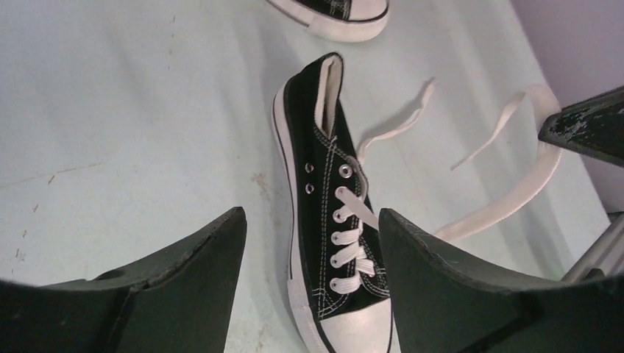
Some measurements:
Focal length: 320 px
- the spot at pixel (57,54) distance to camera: 9 inches.
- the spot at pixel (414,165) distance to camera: 14 inches.
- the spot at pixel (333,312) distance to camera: 9 inches.
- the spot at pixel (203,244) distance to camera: 4 inches.
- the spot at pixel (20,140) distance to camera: 8 inches.
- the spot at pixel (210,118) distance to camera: 10 inches.
